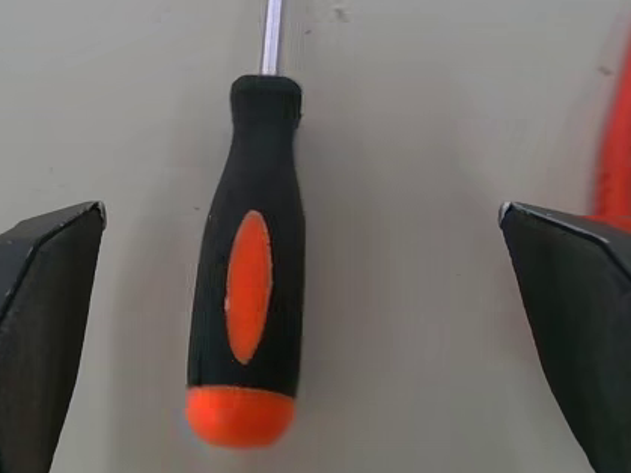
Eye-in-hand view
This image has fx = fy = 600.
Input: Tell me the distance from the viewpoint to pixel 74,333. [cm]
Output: 8.4 cm
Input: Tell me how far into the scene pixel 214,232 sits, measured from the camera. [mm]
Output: 131 mm
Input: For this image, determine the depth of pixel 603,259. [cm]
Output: 7.9 cm
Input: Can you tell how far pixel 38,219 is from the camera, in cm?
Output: 8.5 cm
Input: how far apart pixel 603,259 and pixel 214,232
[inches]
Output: 3.1 in
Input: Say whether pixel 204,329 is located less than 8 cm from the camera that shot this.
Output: no
